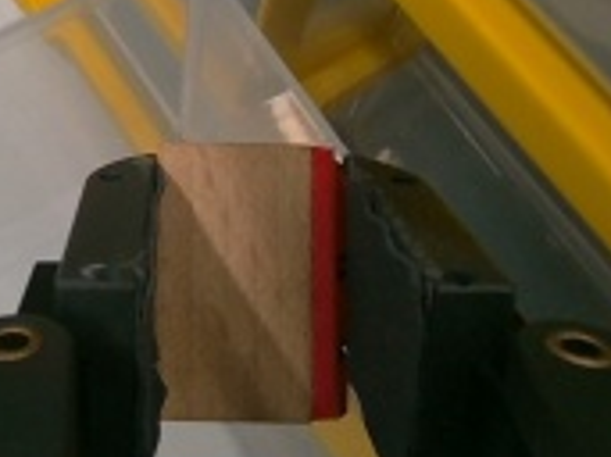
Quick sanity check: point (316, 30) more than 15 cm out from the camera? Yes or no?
yes
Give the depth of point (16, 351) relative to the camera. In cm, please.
6.4 cm
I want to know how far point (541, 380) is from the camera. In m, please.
0.067 m
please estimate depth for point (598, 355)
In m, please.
0.073 m
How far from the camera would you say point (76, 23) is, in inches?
5.0 in
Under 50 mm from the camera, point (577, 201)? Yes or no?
no
